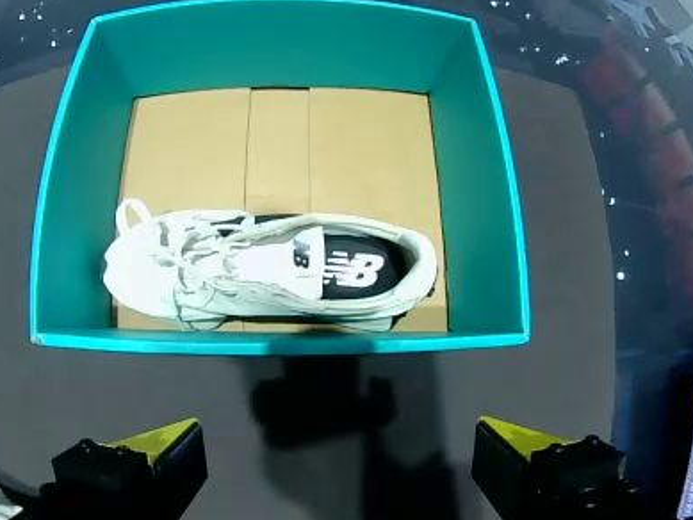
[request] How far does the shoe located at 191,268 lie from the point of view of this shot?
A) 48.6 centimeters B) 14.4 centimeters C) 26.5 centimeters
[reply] C
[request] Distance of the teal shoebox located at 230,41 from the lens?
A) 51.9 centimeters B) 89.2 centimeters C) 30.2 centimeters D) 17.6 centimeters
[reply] C
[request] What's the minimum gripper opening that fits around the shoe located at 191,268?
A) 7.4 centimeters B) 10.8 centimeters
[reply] A
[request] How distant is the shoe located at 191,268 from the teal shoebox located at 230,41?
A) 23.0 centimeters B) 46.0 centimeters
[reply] A
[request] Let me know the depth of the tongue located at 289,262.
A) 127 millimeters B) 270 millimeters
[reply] B
